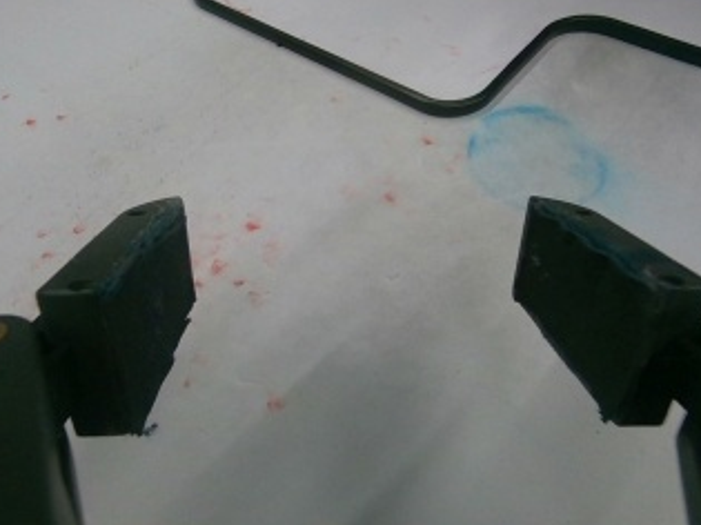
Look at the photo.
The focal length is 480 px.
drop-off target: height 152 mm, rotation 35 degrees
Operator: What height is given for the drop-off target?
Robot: The drop-off target height is 152 mm.
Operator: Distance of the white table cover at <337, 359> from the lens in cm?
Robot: 12.9 centimeters
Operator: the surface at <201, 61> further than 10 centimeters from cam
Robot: yes
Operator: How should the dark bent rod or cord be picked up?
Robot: Close the jaws gently across its thin width and lift it slowly, in case it bends or slips.
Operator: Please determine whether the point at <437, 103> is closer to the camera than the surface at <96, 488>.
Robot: no
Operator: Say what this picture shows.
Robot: Two dark gripper jaws are held open over a pale, marked surface with a thin dark bent rod or cord at the far side.
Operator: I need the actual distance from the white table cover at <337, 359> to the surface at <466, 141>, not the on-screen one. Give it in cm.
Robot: 9.1 centimeters
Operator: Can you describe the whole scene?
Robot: A pale surface fills the view, with scattered red specks and a blue ring drawn on it. A thin dark rod or cord with bends runs along the top, and two dark gripper jaws reach in from the left and right. Soft shadows fall across the lower part of the surface.
